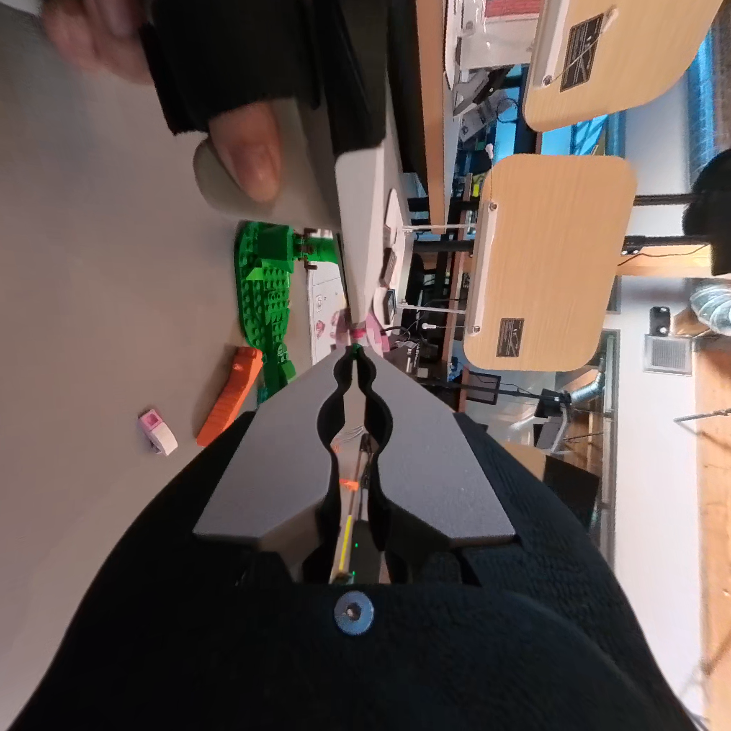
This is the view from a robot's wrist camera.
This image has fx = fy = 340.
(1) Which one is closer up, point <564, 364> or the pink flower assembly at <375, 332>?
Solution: The pink flower assembly at <375, 332>.
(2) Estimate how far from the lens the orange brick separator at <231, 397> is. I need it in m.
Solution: ~0.214 m.
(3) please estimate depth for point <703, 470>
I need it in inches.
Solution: ~124.9 in.
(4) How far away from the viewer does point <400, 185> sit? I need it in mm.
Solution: ~645 mm.
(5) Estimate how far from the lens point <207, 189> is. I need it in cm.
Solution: ~10.9 cm.
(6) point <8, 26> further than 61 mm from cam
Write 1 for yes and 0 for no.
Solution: 1
